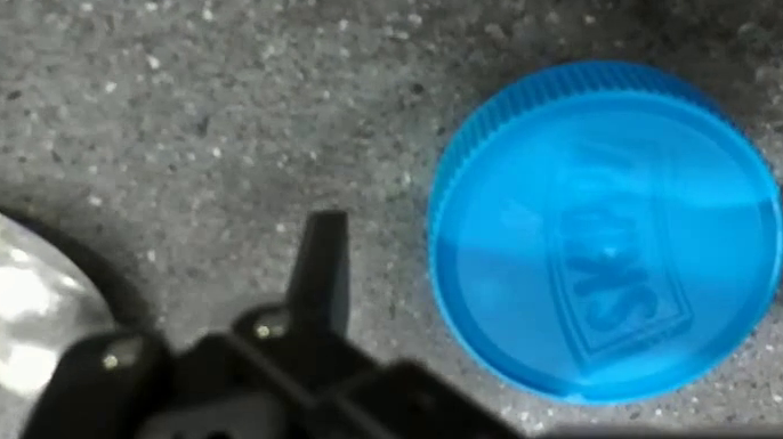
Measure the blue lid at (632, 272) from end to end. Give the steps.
Physical size ≈ 7.3 cm
Edges: (483, 106), (715, 364)
Apparent size = √((715 - 483)² + (364 - 106)²) = 347 px
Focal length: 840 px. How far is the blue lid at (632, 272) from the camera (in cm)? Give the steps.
Distance = focal length · physical size / apparent size = 840 · 7.3 / 347 = 17.7 cm
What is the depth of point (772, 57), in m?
0.172
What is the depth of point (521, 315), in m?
0.173
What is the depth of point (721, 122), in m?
0.159
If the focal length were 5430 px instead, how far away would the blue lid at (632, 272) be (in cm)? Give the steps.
Distance = focal length · physical size / apparent size = 5430 · 7.3 / 347 = 114.2 cm
